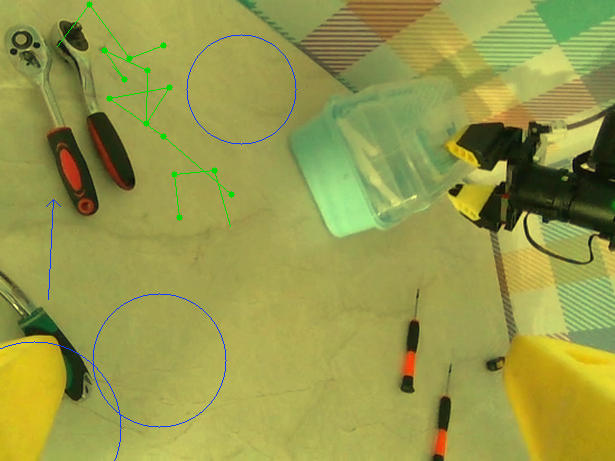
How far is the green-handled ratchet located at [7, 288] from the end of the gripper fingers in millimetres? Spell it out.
two hundred fifty-three millimetres
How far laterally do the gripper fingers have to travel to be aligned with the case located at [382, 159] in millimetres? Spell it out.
right one hundred ten millimetres
